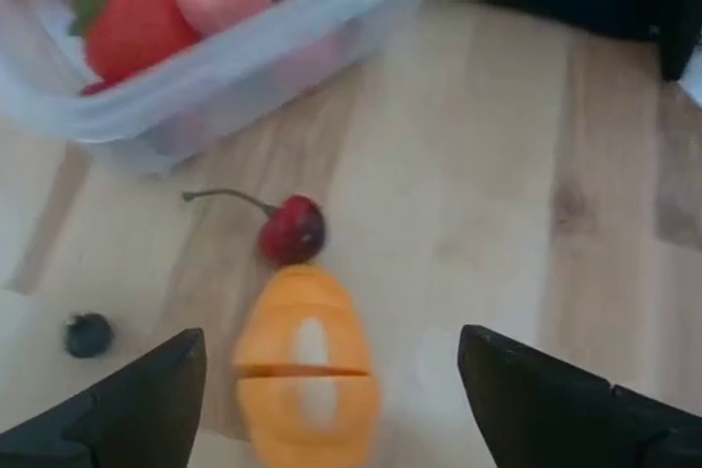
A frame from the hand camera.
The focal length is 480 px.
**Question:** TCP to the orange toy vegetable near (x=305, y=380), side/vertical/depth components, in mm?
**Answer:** Left 6 mm, then down 18 mm, then forward 12 mm.

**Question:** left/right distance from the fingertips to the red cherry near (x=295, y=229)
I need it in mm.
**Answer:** Left 9 mm.

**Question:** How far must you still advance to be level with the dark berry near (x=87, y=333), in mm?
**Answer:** 38 mm.

